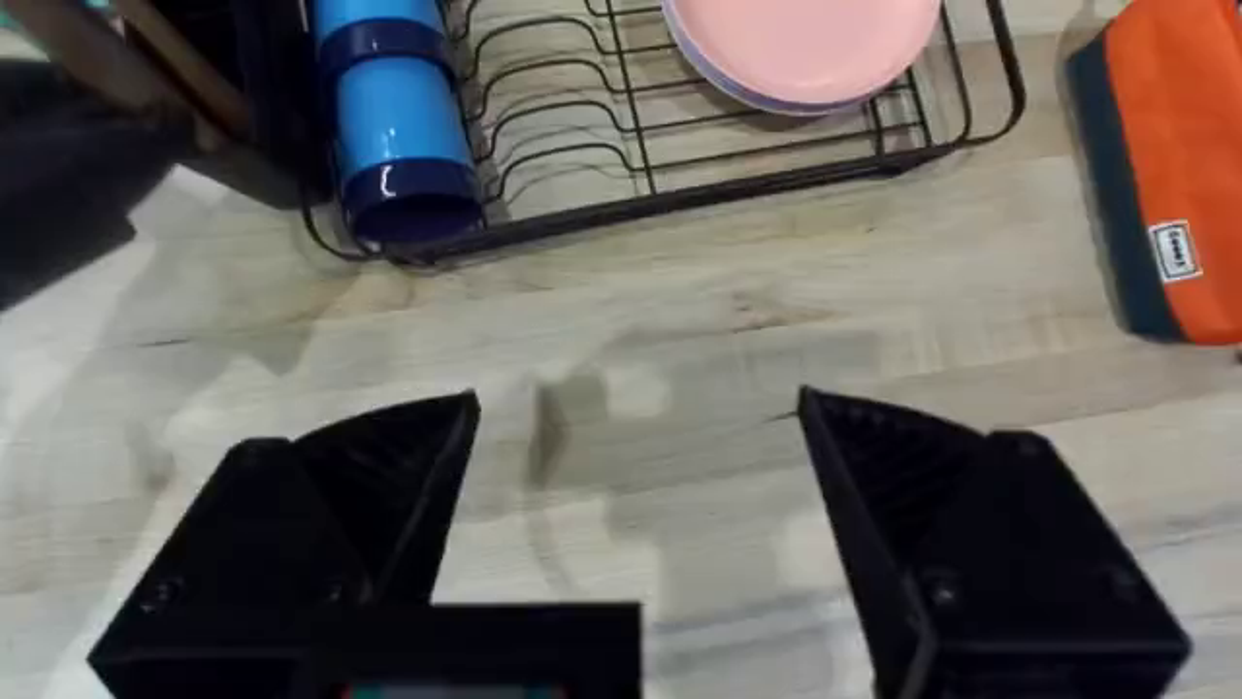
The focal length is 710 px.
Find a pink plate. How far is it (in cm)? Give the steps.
Position in the image: (806, 41)
Endpoints: (687, 58), (915, 58)
Span in the image = 915 − 687 = 228 px
Real span ≈ 13.7 cm
Distance = focal length × real span ÷ span in the image = 710 × 13.7 ÷ 228 = 42.7 cm
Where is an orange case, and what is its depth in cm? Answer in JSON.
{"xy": [1165, 177], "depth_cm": 44.4}
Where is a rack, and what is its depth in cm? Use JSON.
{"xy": [641, 156], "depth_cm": 47.3}
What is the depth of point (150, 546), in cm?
42.5
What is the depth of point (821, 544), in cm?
45.3
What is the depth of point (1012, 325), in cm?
47.9
